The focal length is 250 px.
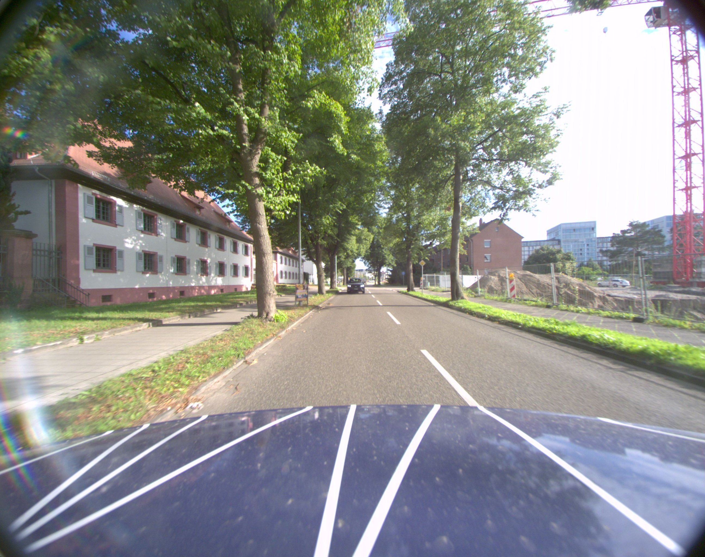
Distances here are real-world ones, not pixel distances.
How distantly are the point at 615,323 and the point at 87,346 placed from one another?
1472 centimetres

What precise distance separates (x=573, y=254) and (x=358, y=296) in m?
67.9

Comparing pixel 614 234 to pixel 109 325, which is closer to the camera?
pixel 109 325

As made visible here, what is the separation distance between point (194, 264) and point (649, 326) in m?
28.7

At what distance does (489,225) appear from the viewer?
46921 mm

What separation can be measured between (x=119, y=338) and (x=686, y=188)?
61.2 meters

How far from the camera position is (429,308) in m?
13.4

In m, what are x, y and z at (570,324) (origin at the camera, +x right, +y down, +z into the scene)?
(6.95, 1.38, 7.94)

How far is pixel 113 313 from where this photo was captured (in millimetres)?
10060

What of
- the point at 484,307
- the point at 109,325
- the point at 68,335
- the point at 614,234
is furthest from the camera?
the point at 614,234

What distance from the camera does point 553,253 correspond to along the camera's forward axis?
6355 cm

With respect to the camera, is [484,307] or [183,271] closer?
[484,307]

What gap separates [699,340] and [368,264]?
71261 mm

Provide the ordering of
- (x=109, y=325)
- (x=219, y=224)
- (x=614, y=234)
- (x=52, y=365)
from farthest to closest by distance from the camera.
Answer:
(x=614, y=234) → (x=219, y=224) → (x=109, y=325) → (x=52, y=365)

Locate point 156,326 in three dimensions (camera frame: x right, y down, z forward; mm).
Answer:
(-6222, 1431, 7795)

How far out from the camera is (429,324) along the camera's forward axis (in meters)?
8.77

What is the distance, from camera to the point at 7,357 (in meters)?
4.62

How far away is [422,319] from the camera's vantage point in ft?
32.3

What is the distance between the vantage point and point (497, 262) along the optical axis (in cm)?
4702

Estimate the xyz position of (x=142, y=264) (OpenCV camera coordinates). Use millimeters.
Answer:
(-14925, -1165, 17478)

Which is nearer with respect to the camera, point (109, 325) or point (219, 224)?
point (109, 325)

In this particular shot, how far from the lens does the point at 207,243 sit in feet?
82.7

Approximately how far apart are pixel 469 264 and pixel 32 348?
2083 inches
